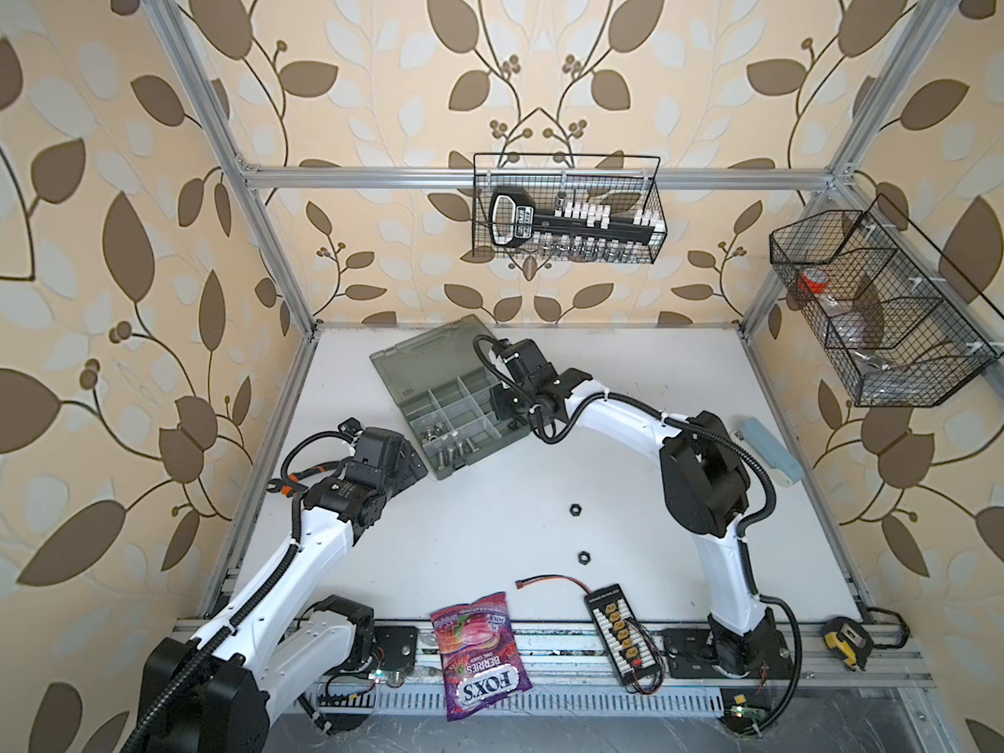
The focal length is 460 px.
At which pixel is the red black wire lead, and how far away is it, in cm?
(519, 583), 82.3 cm
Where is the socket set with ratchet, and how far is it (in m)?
(563, 231), 0.861 m
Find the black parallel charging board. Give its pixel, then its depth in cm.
(628, 650), 73.6 cm
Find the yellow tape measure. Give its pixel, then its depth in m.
(838, 634), 0.745 m
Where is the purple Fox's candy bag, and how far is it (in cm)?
(483, 664), 71.9 cm
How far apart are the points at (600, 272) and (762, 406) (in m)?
0.492
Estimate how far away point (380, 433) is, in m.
0.638
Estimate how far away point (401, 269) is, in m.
1.121
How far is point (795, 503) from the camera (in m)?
0.916
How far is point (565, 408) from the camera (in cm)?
69.6
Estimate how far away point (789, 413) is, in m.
1.105
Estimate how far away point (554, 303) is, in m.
1.210
